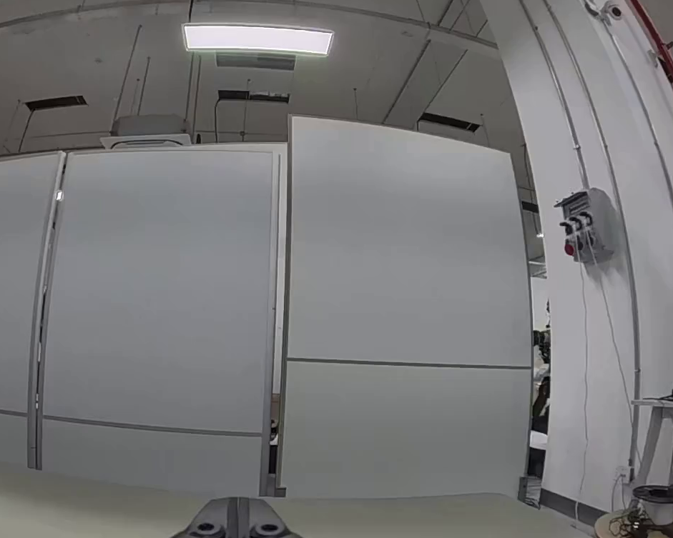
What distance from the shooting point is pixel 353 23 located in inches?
155.62

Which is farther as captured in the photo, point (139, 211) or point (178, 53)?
point (178, 53)

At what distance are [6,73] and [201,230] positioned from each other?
6.44 m

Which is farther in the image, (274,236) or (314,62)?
(314,62)

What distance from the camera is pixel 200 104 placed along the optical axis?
6.84 metres

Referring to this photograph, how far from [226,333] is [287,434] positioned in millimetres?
468

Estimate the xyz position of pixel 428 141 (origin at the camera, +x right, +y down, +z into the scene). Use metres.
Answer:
(0.469, -0.631, 1.977)

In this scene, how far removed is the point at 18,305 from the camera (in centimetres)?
136.2

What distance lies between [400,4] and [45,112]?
6341 millimetres

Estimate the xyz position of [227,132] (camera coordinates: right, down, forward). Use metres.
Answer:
(-1.980, -2.702, 7.506)

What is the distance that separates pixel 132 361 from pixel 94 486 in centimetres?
59.5

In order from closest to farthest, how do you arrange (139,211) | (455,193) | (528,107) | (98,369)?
1. (98,369)
2. (139,211)
3. (455,193)
4. (528,107)

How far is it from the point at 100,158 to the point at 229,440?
137.5 cm

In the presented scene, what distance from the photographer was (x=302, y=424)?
4.931ft

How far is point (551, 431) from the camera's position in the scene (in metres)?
2.35

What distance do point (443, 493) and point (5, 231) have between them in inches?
90.48

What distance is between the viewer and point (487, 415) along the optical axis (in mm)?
1702

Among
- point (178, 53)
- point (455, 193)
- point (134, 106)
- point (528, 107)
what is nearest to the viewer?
point (455, 193)

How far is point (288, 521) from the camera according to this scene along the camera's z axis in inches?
34.35

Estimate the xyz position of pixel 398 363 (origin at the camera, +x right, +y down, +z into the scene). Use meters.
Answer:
(0.265, 0.379, 1.657)

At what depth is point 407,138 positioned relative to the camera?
195.3 cm

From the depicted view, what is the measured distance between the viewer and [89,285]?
1.46m
